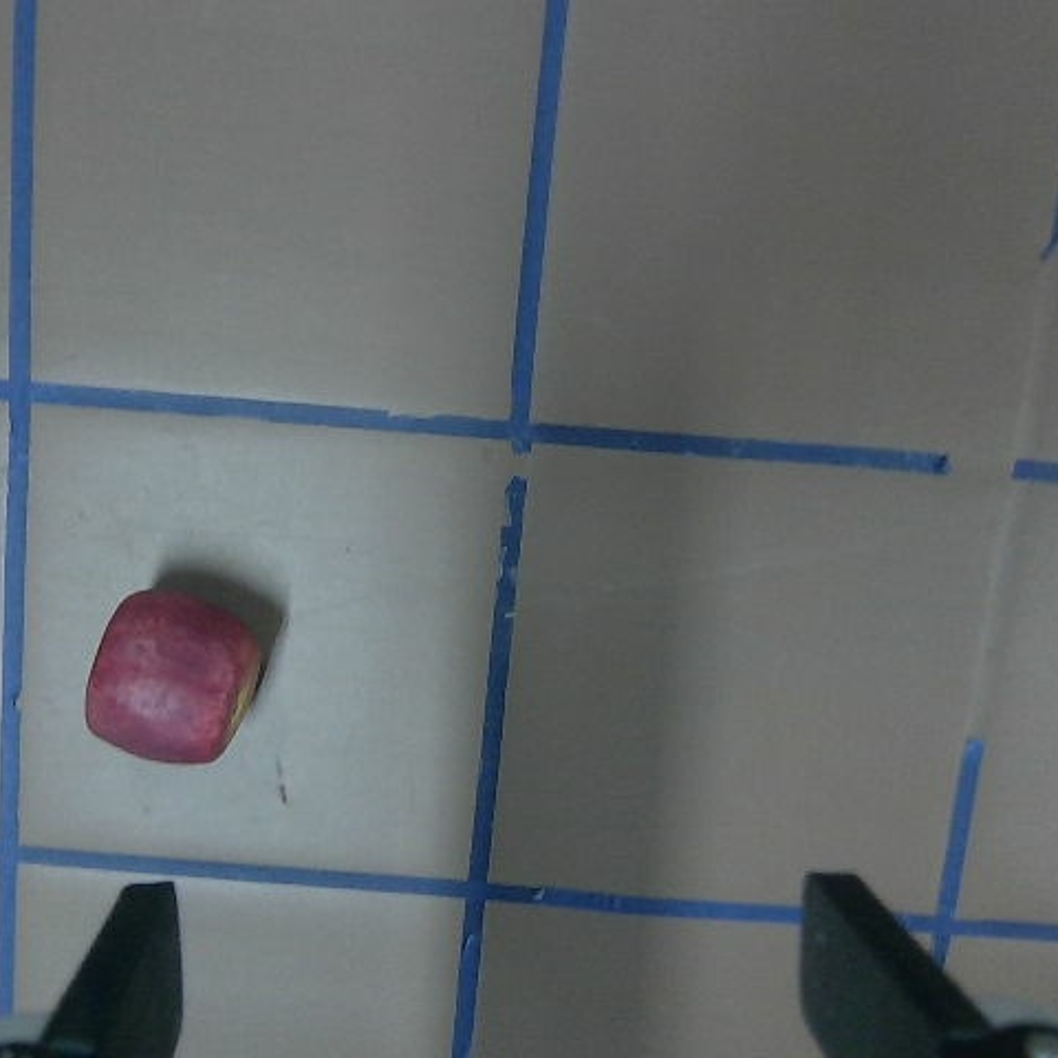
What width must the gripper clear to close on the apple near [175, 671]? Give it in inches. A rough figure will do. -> 3 inches
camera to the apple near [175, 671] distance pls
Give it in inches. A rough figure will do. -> 17 inches
